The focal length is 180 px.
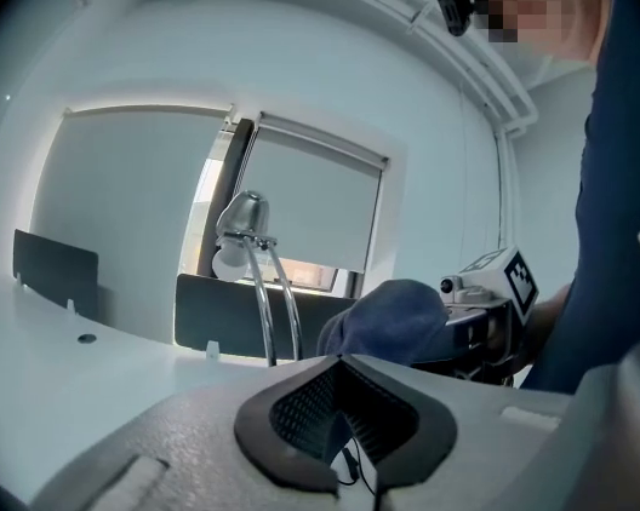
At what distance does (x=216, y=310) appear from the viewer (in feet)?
1.729

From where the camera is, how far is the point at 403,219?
2.550 feet

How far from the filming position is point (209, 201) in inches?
32.26

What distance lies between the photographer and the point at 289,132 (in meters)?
0.820

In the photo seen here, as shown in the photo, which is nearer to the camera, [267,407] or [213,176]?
[267,407]

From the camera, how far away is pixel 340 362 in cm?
9.4

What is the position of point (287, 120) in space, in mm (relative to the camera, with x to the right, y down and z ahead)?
(-174, -674, 811)

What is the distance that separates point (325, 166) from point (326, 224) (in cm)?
29.9

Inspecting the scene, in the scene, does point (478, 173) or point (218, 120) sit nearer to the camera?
point (218, 120)

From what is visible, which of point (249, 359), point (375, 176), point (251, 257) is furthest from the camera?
point (375, 176)

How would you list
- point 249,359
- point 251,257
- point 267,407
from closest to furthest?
point 267,407, point 251,257, point 249,359

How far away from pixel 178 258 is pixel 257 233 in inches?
27.48

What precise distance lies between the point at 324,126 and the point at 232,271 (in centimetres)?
88.2

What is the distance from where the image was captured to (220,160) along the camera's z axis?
0.837m

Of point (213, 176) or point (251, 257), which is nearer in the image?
point (251, 257)

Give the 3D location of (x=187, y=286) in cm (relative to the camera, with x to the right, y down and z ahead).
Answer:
(-41.2, 8.9, 50.8)

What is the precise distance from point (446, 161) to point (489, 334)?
1152mm

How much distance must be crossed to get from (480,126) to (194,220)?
2126mm

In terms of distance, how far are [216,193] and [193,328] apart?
599mm

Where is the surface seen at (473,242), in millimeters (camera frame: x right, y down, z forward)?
(968, -96, 930)

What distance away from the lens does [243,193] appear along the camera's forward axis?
20.2 centimetres

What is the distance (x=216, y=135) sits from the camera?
2.373ft

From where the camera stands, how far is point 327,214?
0.890 meters
